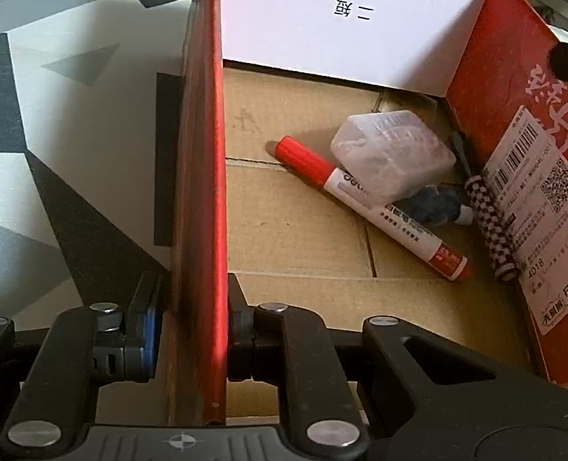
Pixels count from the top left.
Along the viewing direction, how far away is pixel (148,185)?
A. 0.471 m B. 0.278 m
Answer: B.
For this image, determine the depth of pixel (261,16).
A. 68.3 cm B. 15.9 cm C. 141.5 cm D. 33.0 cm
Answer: D.
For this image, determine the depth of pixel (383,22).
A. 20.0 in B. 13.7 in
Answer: B.
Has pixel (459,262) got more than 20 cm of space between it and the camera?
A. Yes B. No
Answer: A.
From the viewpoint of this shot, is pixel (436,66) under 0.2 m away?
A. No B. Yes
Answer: A.
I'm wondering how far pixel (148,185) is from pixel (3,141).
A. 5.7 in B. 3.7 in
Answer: B.
